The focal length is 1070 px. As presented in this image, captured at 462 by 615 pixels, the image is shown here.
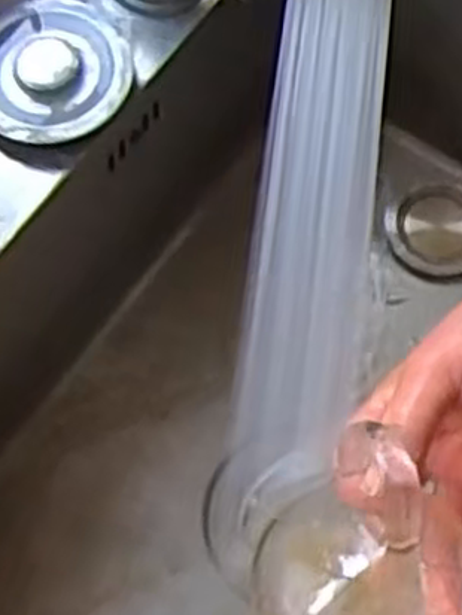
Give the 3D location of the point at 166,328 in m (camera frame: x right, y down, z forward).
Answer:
(-0.044, 0.014, 0.723)

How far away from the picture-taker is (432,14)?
640 mm

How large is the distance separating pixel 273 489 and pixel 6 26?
269 millimetres

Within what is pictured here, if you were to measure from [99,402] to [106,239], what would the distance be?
0.110m

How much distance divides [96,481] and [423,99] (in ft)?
1.101

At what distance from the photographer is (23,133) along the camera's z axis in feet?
1.712

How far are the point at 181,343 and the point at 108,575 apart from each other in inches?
6.18

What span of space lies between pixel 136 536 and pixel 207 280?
0.178 metres

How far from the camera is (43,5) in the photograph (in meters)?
0.541

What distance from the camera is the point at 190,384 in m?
0.711

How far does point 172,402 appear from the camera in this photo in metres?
0.705

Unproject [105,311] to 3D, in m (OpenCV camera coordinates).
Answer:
(-0.085, 0.003, 0.723)

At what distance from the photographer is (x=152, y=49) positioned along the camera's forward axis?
1.833 feet

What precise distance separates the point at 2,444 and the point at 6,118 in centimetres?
25.0

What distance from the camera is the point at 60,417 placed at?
700 millimetres

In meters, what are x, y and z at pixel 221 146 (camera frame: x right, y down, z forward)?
(-0.007, -0.111, 0.726)

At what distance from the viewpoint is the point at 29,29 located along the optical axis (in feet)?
1.750

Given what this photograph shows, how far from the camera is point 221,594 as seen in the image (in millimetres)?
662
